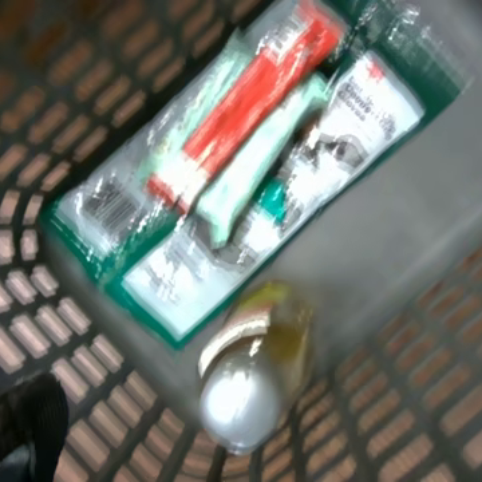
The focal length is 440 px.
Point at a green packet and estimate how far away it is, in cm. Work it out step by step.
Position in the image: (394, 89)
Edge pixels: (150, 328), (428, 38)
Size in pixels = √((428 − 150)² + (328 − 38)²) = 402 px
Actual size ≈ 28.7 cm
Depth = focal length × actual size ÷ size in pixels = 440 × 28.7 ÷ 402 = 31.4 cm
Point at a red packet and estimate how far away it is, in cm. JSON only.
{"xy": [299, 44], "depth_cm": 26.8}
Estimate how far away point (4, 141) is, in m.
0.236
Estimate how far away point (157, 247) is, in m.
0.309
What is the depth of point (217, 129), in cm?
27.0
